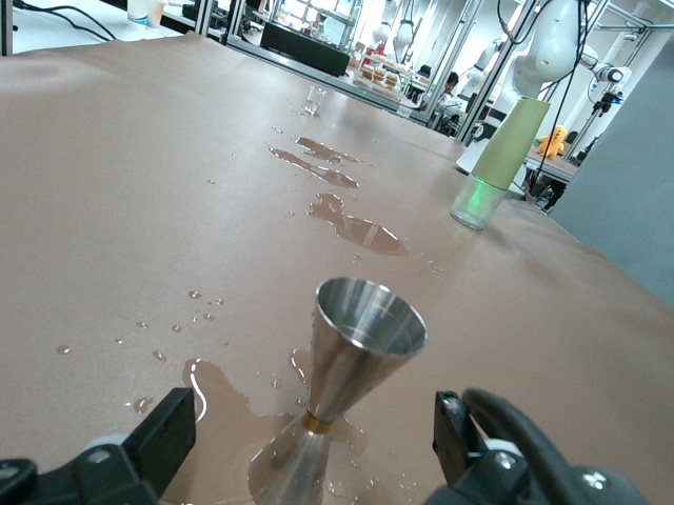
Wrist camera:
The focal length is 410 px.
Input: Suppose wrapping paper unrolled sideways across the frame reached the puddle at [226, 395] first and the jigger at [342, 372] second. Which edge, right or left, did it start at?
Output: left
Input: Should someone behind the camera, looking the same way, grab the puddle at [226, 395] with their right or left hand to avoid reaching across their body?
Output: left
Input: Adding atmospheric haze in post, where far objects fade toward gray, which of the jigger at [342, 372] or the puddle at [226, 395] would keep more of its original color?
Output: the jigger
